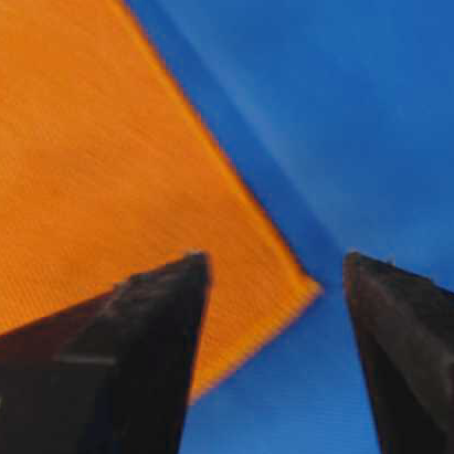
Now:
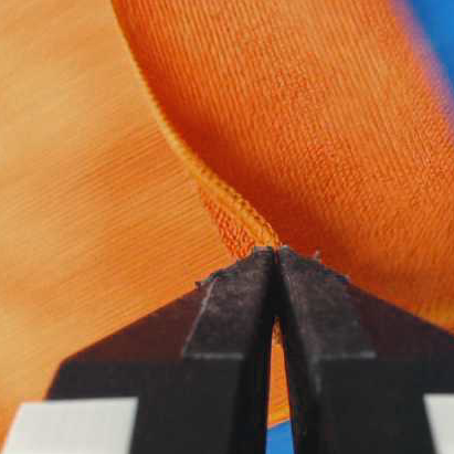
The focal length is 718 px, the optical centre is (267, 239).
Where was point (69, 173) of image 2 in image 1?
out of view
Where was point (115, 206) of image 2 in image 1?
out of view
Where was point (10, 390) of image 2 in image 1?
out of view
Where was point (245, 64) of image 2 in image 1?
out of view
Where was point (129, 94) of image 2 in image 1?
out of view
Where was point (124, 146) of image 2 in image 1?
out of view
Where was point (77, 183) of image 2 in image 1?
out of view
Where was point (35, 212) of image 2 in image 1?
out of view
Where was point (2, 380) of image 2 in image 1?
out of view
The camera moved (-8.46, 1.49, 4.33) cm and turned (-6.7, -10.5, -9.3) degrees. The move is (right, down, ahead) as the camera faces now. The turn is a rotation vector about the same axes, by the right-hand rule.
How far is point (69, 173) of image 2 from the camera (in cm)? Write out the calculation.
Match in image 1: out of view, so can't triangulate
Depth ≈ 23.4 cm
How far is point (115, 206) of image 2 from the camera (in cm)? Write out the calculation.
Match in image 1: out of view, so can't triangulate
Depth ≈ 22.9 cm
